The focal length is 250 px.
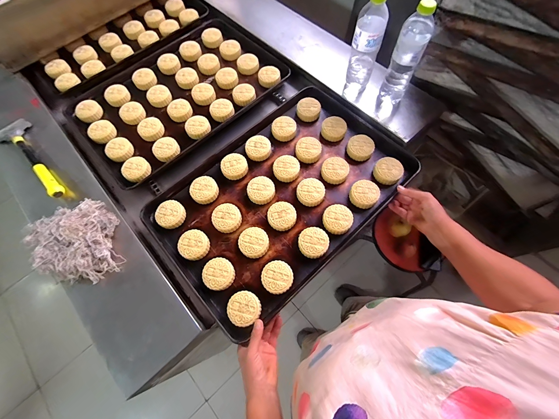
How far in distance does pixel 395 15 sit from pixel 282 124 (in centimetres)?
97.1

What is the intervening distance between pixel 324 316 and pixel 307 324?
9.4 cm

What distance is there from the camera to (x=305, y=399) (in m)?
0.303

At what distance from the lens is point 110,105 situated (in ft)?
2.538

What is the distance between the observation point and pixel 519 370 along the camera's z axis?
20.9 cm

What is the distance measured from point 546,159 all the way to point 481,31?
37.3 cm

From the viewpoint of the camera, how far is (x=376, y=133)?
67.8 centimetres

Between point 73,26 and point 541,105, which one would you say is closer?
point 541,105

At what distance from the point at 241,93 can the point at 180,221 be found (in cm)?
41.3

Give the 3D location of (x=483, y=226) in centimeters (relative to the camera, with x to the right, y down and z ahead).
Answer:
(106.3, 8.9, 131.3)

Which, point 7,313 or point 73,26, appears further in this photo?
point 7,313

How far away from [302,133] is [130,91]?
0.563 m

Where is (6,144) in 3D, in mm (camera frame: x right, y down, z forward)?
(-763, -181, 705)

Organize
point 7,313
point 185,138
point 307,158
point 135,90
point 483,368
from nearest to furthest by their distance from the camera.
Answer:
point 483,368
point 307,158
point 185,138
point 135,90
point 7,313

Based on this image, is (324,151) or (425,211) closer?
(425,211)

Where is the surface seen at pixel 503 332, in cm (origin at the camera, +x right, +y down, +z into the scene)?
(21.1, 11.6, 23.7)

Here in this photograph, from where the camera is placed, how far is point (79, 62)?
0.855 metres

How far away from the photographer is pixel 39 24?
0.741 metres

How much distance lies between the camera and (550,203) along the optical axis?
0.761m

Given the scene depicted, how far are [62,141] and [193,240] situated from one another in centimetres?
49.7

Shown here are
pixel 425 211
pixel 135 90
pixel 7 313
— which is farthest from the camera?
pixel 7 313

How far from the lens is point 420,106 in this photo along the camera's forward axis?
70.3cm

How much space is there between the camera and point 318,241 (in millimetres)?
557
